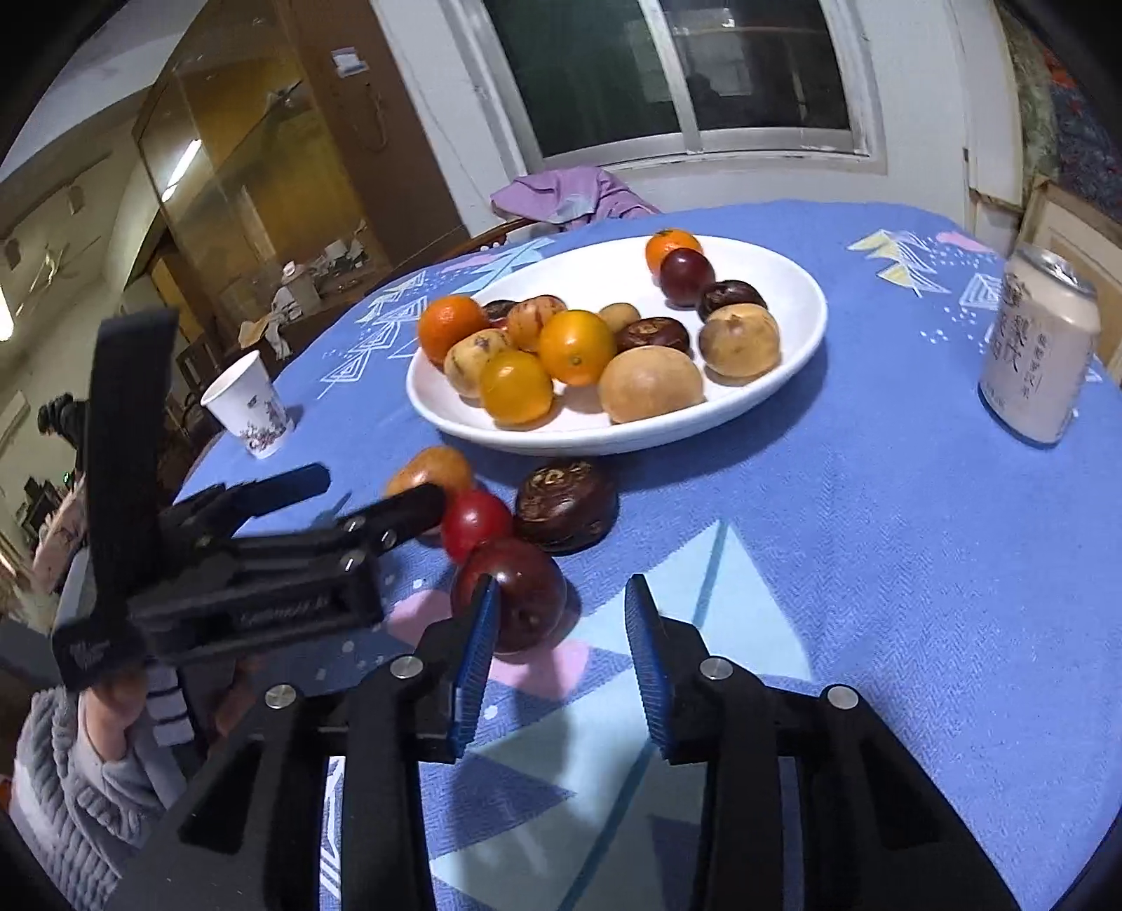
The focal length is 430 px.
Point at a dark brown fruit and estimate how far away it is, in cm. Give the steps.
Position in the image: (566, 504)
Opposite edges: (515, 506), (618, 506)
Span in pixels = 618 - 515 = 103 px
Physical span: about 4.1 cm
Depth = focal length * physical span / span in pixels = 430 * 4.1 / 103 = 17.1 cm
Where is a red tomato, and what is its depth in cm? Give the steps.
Position in the image: (477, 517)
Opposite edges: (441, 539), (504, 503)
Span in pixels = sqrt((504 - 441)^2 + (539 - 503)^2) = 73 px
Physical span: about 2.9 cm
Depth = focal length * physical span / span in pixels = 430 * 2.9 / 73 = 17.1 cm
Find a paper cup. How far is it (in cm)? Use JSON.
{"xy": [243, 400], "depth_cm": 29.7}
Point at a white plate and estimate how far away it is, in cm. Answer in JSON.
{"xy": [594, 276], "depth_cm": 32.9}
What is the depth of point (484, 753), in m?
0.124
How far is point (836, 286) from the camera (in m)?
0.253
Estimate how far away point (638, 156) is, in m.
1.086
